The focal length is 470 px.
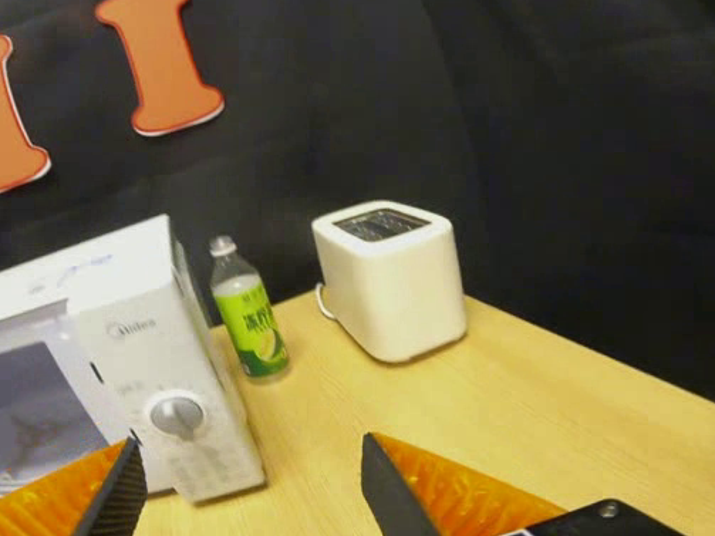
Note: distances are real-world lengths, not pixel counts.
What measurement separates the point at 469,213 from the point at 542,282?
0.23 meters

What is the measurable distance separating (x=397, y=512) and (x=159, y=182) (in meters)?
0.71

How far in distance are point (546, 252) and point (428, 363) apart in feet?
1.68

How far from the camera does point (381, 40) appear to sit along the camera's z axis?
78.5 centimetres

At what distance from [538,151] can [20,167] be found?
3.080 feet

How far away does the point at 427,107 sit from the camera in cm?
85.1

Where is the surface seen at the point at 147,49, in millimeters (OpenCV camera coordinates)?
(-333, -422, 617)

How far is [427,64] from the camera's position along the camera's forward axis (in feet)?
2.72

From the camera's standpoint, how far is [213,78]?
0.69m

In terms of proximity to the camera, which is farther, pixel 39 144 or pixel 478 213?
pixel 478 213

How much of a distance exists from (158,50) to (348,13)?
37.4 centimetres

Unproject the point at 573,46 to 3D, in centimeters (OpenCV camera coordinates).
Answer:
(41.1, -41.7, 64.9)

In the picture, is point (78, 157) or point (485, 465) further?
point (78, 157)

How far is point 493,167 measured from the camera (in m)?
0.93

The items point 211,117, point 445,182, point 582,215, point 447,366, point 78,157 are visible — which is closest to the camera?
point 447,366

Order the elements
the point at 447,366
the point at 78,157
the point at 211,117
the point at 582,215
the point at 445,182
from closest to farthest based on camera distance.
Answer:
the point at 447,366, the point at 78,157, the point at 211,117, the point at 582,215, the point at 445,182

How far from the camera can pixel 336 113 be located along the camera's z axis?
793 mm

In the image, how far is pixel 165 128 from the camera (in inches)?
26.37

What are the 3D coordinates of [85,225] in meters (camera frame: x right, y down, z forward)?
(-0.444, -0.078, 0.647)

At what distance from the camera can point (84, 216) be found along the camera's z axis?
64.2cm

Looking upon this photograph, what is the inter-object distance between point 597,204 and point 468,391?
523 mm

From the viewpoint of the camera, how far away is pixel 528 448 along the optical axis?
1.200 feet
